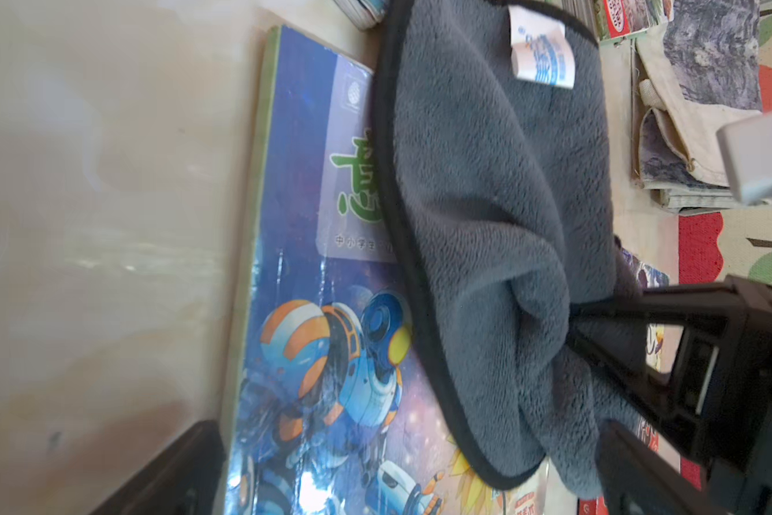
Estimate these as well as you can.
Query: what's the forward distance to the book at column 355, row 487 from the fingertips along the approach axis
Result: 1.7cm
Query: Estimate how far the book at column 355, row 487 sits to the left or right of the gripper tips.
Result: left by 1.8cm
Query: the move, not forward, that aims the claw at the grey cloth at column 491, row 147?
Result: right by 3.3cm; up by 4.0cm
Query: How far ahead of the fingertips, along the gripper's axis, is the grey cloth at column 491, row 147?
Result: 9.1cm
